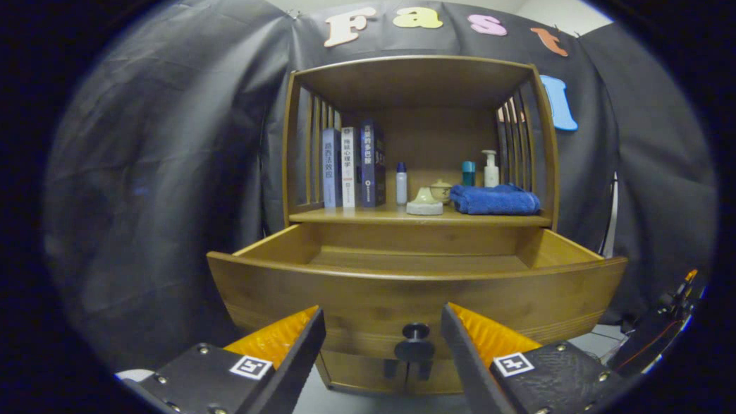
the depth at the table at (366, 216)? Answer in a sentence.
The picture puts the table at (366, 216) at a depth of 46.4 cm.
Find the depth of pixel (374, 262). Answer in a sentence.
From the viewpoint of this photo, pixel (374, 262) is 49.5 cm away.
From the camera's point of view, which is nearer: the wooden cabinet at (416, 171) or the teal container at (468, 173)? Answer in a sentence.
Depth-wise, of the wooden cabinet at (416, 171) and the teal container at (468, 173), the nearer is the teal container.
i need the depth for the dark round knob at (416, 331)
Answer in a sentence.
The dark round knob at (416, 331) appears at a camera distance of 19.3 cm.
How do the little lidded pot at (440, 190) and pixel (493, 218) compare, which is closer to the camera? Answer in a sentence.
Checking the little lidded pot at (440, 190) against pixel (493, 218), the one with less depth is pixel (493, 218).
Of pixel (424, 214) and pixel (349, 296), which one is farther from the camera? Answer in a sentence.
For pixel (349, 296) versus pixel (424, 214), the deeper object is pixel (424, 214).
